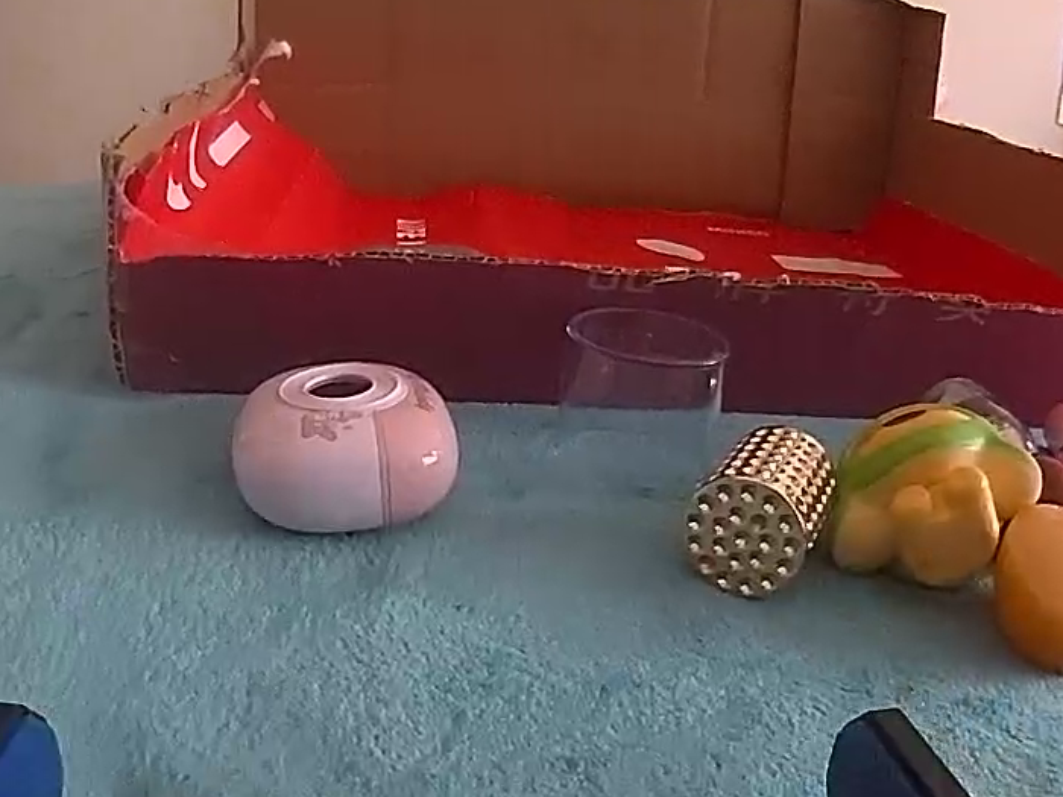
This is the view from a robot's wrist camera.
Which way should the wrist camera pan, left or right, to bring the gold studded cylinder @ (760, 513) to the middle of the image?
right
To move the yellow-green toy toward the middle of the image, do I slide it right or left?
left
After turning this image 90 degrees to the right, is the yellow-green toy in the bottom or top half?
bottom
